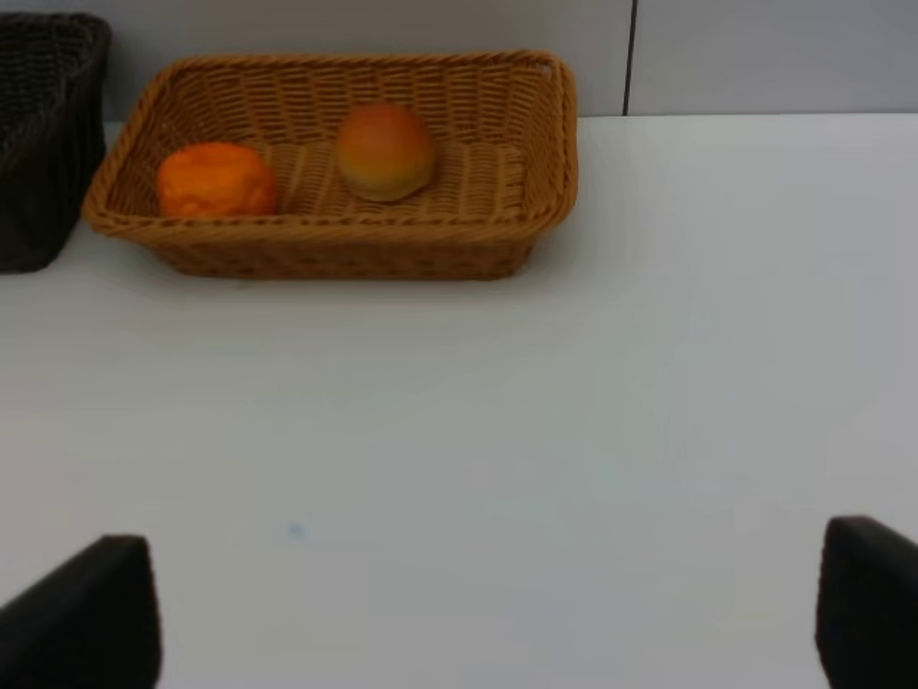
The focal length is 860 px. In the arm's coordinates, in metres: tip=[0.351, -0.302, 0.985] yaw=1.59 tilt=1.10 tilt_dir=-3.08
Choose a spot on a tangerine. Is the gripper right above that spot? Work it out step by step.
Tangerine: pixel (215, 178)
Where the gripper would land: below the image
Offset right in the image: about -0.164 m
Offset up in the image: about 0.361 m
Image right, in the arm's axes = (cos(yaw), sin(yaw)) = (cos(1.59), sin(1.59)) = (-0.019, 1.000)
Image up, in the arm's axes = (-sin(yaw), cos(yaw)) = (-1.000, -0.019)
Move = offset right * image right + offset up * image up = -0.164 * (-0.019, 1.000) + 0.361 * (-1.000, -0.019) = (-0.358, -0.171) m
Target = tip + move = (0.351, -0.302) + (-0.358, -0.171) = (-0.007, -0.473) m
Length of the move = sqrt((-0.358)^2 + (-0.171)^2) = 0.397 m
Lined up (within 0.02 m)? 0.397 >= 0.02, so no
